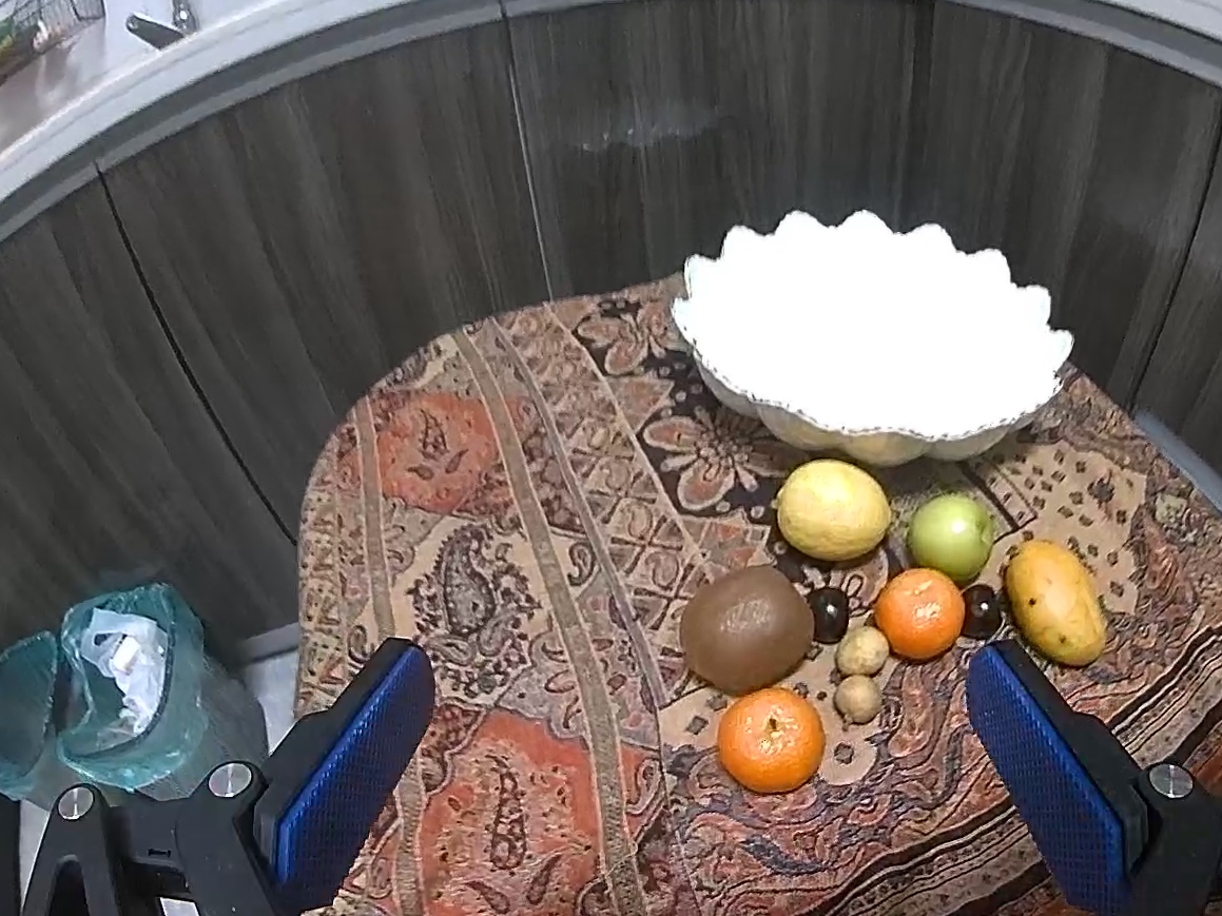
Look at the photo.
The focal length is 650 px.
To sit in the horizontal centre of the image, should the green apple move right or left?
left

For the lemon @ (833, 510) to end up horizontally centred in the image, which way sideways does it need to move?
left

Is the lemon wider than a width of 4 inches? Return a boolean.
false

